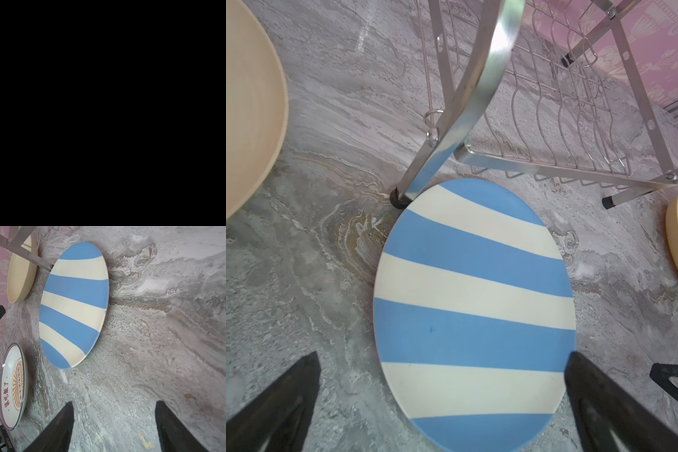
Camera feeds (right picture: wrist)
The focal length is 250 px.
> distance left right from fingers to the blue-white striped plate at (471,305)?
right: 26 mm
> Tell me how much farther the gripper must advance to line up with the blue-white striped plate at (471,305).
~97 mm
